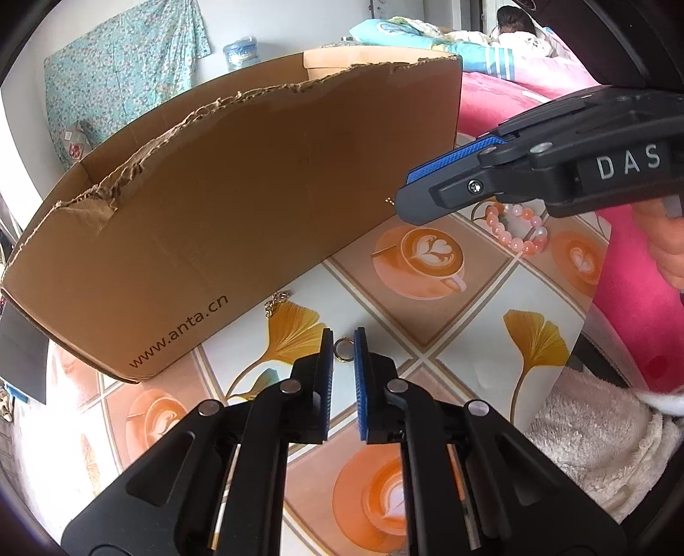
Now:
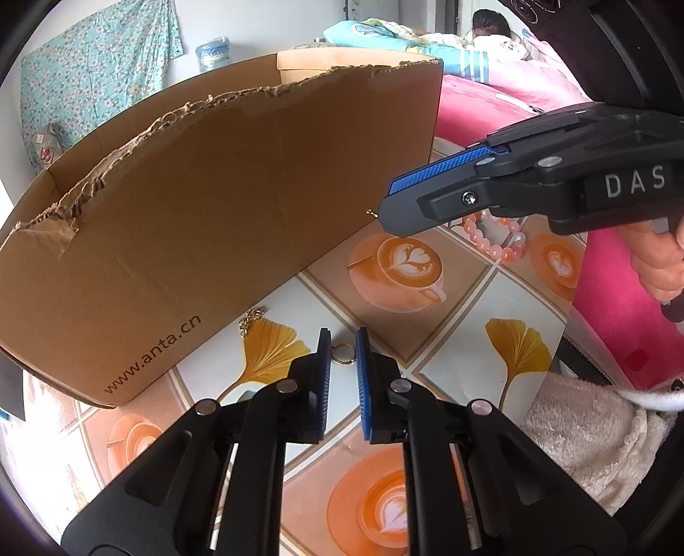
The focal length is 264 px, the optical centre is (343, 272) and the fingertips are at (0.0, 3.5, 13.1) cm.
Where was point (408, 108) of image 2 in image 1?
[429, 104]
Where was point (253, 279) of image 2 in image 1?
[280, 263]
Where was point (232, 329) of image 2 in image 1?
[258, 310]
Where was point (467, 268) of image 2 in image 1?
[488, 260]
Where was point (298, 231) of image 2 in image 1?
[324, 219]
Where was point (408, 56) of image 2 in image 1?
[429, 53]
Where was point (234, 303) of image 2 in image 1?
[261, 285]
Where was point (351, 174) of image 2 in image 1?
[374, 166]
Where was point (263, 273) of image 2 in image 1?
[290, 258]
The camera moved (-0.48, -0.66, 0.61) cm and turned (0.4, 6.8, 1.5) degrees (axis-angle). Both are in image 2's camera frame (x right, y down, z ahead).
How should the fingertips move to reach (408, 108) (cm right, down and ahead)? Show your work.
In image 1: (429, 104)
Lens distortion: too large to triangulate
Depth ~ 13.8 cm
Right of the camera ~ 4.1 cm
Down from the camera ~ -10.3 cm
Offset = (right, down, depth) - fingertips = (4.1, -10.3, 13.8) - (0.0, 3.5, 13.1) = (4.1, -13.8, 0.7) cm
Between the fingers? no
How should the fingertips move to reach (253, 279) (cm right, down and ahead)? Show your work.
In image 1: (280, 263)
Lens distortion: small
With the camera's turn undone = (280, 263) rotated by (-0.4, -6.8, -1.5) degrees = (246, 267)
Shift in y = 267 - 279 = -12 px
Pixels from centre = 267 - 272 = -5 px
Depth = (focal length * move down - pixels from centre * move ahead) / shift = (264 * (-0.66) - (-5) * 0.61) / (-12) = (-174.24 - (-3.05)) / (-12) = -171.19 / (-12) = 14.3 cm
Right of the camera ~ -5.1 cm
Down from the camera ~ 0.3 cm
Offset = (right, down, depth) - fingertips = (-5.1, 0.3, 14.3) - (0.0, 3.5, 13.1) = (-5.1, -3.2, 1.2) cm
Between the fingers? no
